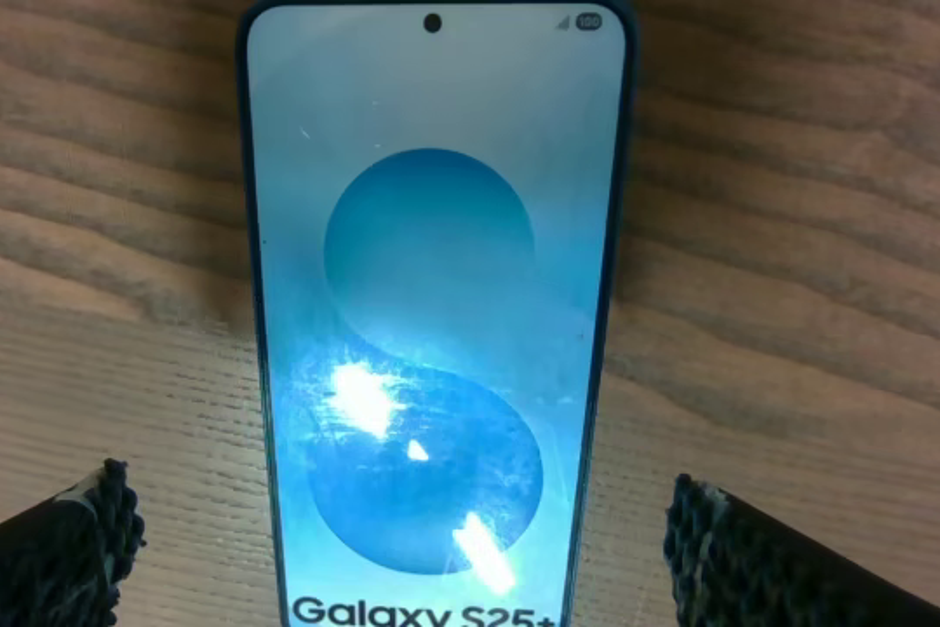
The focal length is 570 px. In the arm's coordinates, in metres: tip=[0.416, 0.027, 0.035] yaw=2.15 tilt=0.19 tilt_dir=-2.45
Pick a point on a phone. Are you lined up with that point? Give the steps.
Phone: at (437, 112)
Going straight down, the gripper lands at: (403, 422)
Offset right in the picture ≈ 0.006 m
Offset up in the picture ≈ 0.067 m
Picture right, in the arm's axes = (cos(yaw), sin(yaw)) = (cos(2.15), sin(2.15)) = (-0.547, 0.837)
Picture up, in the arm's axes = (-sin(yaw), cos(yaw)) = (-0.837, -0.547)
Move = offset right × picture right + offset up × picture up = 0.006 × (-0.547, 0.837) + 0.067 × (-0.837, -0.547) = (-0.059, -0.032) m
New position = tip + move = (0.416, 0.027) + (-0.059, -0.032) = (0.357, -0.005) m
Distance to move = √((-0.059)² + (-0.032)²) = 0.067 m
Lined up (within 0.02 m)? 0.067 ≥ 0.02, so no
